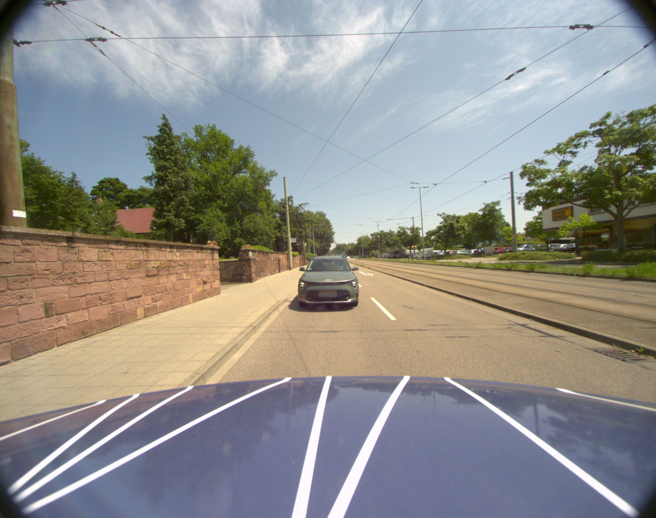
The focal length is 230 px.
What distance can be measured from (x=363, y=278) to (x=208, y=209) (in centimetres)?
2146

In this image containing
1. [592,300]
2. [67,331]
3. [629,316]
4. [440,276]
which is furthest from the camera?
[440,276]

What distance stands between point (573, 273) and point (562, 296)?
503cm

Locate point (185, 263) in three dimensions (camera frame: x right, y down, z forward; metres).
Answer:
(-4.57, 0.06, 7.32)

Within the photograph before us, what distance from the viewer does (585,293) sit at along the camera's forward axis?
7683mm

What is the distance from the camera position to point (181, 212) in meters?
15.5

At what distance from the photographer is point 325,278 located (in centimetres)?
690

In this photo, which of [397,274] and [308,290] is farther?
[397,274]

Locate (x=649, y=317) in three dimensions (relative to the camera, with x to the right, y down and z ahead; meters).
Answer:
(6.99, 1.22, 5.04)

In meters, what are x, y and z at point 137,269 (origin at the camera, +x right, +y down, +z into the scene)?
(-4.60, 0.19, 5.50)

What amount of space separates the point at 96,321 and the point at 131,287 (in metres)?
1.01

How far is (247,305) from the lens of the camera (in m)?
7.70

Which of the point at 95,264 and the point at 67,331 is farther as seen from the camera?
the point at 95,264

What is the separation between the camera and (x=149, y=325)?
5.63 metres

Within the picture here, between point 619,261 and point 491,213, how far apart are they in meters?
26.3

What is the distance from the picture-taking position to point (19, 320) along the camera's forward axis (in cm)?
339

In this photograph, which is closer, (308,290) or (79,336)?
(79,336)

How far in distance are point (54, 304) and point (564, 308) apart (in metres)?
11.0

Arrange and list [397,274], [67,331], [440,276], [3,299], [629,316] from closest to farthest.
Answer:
1. [3,299]
2. [67,331]
3. [629,316]
4. [440,276]
5. [397,274]

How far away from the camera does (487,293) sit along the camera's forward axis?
8.78 metres

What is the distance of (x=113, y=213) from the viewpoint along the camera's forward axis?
22.2 metres

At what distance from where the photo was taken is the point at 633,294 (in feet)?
23.5

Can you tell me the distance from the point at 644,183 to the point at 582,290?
1398cm
